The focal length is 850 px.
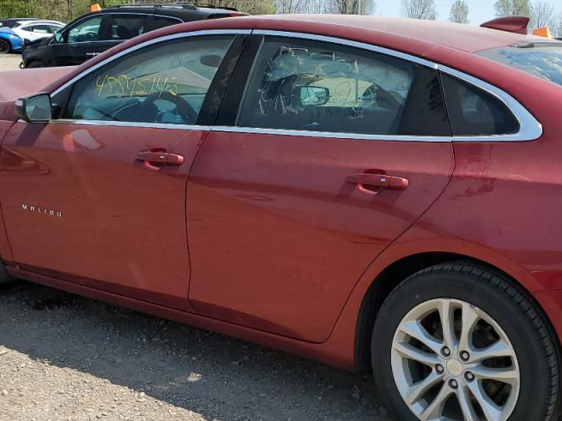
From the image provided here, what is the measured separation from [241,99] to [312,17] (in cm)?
50

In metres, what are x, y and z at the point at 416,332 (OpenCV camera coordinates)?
(0.50, 0.45, 3.08)

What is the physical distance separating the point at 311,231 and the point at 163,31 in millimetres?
1403

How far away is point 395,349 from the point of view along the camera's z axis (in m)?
3.15

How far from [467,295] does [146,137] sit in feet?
5.75

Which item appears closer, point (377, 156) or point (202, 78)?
point (377, 156)

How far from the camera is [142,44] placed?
4.20 meters

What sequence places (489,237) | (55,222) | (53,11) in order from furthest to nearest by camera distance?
(53,11), (55,222), (489,237)

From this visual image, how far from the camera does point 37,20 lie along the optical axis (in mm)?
40693

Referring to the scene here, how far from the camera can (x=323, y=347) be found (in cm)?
342

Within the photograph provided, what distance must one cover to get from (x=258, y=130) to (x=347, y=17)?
2.19ft

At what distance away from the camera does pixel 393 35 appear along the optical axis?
340 centimetres

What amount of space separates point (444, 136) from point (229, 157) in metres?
0.98

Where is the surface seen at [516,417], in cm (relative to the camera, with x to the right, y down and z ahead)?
(81, 72, 285)

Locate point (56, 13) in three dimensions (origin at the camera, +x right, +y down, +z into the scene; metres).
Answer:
(-17.77, -15.66, 70.91)

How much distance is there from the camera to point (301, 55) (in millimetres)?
3622

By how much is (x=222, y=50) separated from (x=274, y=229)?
935mm

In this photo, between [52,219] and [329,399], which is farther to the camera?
[52,219]

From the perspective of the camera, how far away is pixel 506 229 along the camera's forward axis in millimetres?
2798

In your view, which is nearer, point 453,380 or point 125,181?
point 453,380

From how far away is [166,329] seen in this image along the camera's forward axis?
447cm

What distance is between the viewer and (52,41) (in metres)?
17.0

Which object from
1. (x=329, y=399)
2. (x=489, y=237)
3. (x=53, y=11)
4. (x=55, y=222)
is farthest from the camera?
(x=53, y=11)
